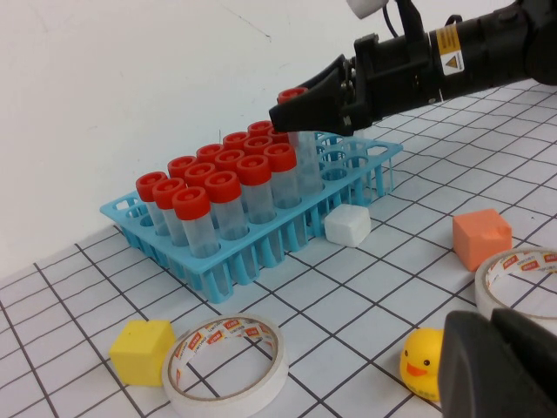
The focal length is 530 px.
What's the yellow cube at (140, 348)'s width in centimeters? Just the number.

3.9

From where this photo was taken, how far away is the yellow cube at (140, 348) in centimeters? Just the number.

37.7

